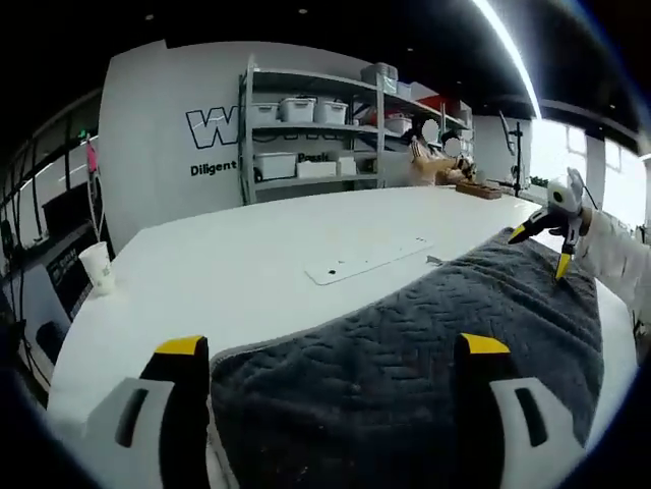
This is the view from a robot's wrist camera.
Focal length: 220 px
- Camera-to-point at (220, 193) range?
- About 2.16 metres
- I need to know: is the point at (287, 127) over 4 metres from the camera? Return a boolean.
- False
- Which is closest to the camera between the point at (381, 413) and the point at (352, 355)?
- The point at (381, 413)
- Let me know the depth of the point at (467, 127).
- About 3.36 metres
- What's the distance from my viewpoint to the point at (514, 242)?
- About 0.38 metres
- camera to the point at (187, 89) distance pls
- About 1.50 metres
